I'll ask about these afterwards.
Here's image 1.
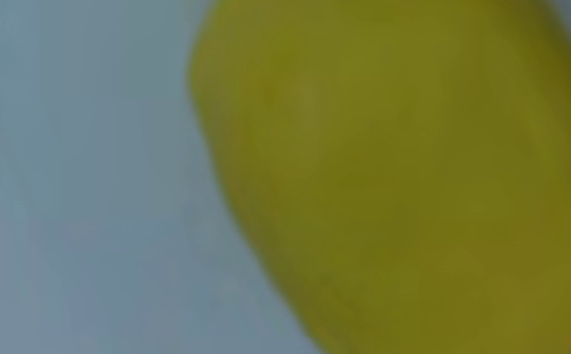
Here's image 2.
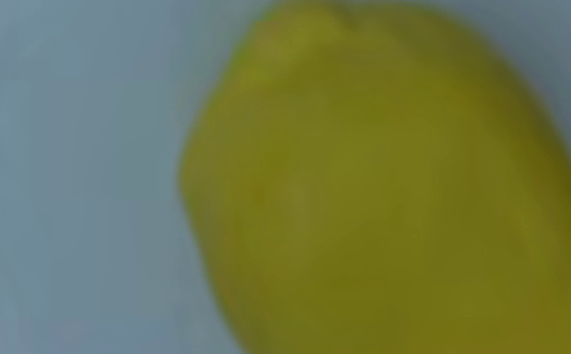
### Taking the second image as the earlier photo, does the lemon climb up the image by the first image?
Yes.

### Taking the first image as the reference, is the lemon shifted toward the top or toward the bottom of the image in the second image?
Toward the bottom.

